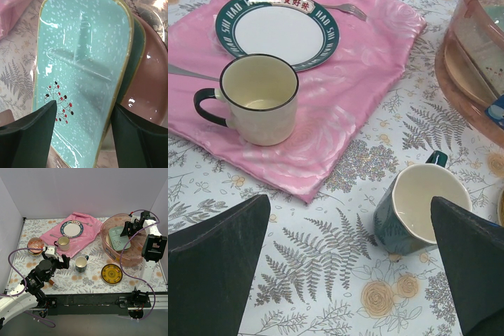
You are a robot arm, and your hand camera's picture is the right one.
Measure the gap from the fingertips to the metal spoon at pixel 176,69. Answer in cm. -> 40.2
